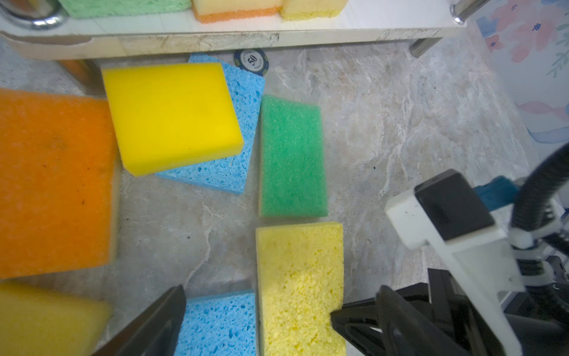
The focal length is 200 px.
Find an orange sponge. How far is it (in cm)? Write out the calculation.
Pixel: (60, 163)
Edge pixels: (60, 95), (60, 271)
Size in pixels = 271 − 95 = 176 px
Physical size ≈ 11.4 cm
Depth = focal length × physical size / size in pixels = 200 × 11.4 / 176 = 13.0 cm
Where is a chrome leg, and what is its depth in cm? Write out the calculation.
Pixel: (84, 69)
Edge pixels: (75, 81), (96, 63)
Size in pixels = √((96 − 75)² + (81 − 63)²) = 28 px
Physical size ≈ 2.1 cm
Depth = focal length × physical size / size in pixels = 200 × 2.1 / 28 = 15.0 cm
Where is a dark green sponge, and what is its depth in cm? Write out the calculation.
Pixel: (293, 194)
Edge pixels: (293, 101), (293, 216)
Size in pixels = 216 − 101 = 115 px
Physical size ≈ 11.3 cm
Depth = focal length × physical size / size in pixels = 200 × 11.3 / 115 = 19.7 cm
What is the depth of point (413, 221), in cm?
11.9
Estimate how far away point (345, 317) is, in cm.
16.8
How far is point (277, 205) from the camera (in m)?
0.184
